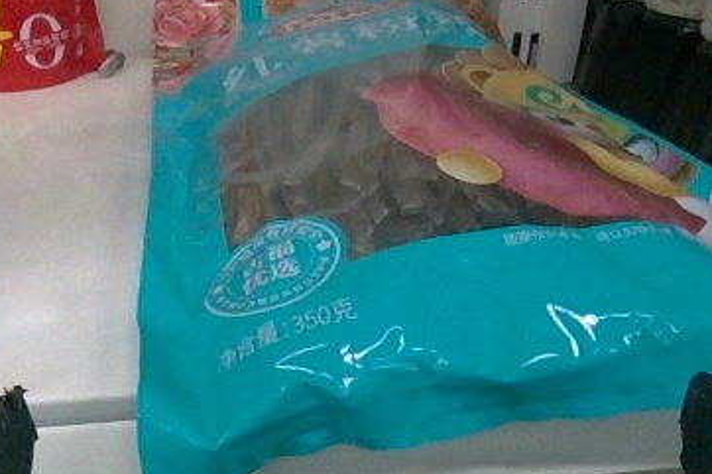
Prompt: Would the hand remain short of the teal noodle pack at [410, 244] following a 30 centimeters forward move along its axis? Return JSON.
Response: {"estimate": false}

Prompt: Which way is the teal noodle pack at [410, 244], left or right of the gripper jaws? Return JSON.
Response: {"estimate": "right"}

